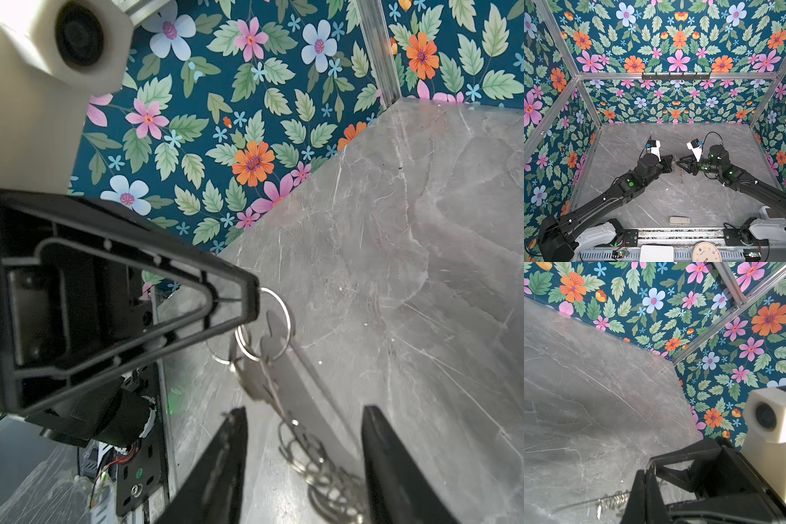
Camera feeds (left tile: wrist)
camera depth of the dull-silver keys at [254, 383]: 40.5cm
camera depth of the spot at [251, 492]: 32.7cm
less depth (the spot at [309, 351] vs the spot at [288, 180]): the spot at [309, 351]
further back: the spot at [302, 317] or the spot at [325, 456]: the spot at [302, 317]
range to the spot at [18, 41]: 10.1cm
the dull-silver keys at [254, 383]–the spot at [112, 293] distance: 31.9cm
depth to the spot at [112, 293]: 12.3cm
